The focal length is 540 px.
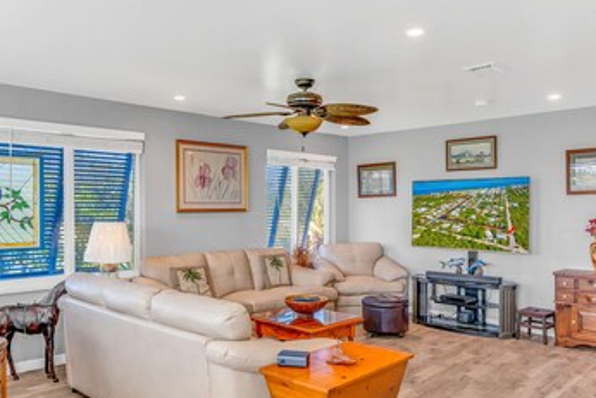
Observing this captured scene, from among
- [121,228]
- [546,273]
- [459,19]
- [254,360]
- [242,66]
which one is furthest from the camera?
[546,273]

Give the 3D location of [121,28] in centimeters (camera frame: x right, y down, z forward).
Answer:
(-106, -102, 328)

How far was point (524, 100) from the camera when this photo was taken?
5399mm

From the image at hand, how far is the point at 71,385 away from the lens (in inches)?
160

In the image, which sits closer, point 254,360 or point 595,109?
point 254,360

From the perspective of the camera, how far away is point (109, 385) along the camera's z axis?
3574mm

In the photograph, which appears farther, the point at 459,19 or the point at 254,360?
the point at 459,19

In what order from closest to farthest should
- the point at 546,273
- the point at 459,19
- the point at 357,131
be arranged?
the point at 459,19 < the point at 546,273 < the point at 357,131

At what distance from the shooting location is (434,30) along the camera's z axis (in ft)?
10.8

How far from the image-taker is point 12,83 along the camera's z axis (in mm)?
4656

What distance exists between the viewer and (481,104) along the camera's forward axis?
5565 millimetres

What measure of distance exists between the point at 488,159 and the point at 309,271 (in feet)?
8.24

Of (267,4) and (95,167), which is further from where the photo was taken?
(95,167)

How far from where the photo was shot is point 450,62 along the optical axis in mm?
4028

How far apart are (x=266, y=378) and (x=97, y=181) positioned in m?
3.39

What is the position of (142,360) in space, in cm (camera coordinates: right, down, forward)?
(-93, 96, 319)

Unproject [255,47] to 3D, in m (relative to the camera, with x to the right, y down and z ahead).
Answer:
(-0.28, -1.00, 3.63)

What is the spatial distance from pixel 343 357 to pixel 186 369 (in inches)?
32.8

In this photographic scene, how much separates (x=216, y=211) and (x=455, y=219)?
290cm

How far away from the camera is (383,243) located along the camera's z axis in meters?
7.53

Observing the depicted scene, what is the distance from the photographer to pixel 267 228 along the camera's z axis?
22.4ft

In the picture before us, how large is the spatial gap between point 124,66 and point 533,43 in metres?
2.89

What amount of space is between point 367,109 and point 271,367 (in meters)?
2.05
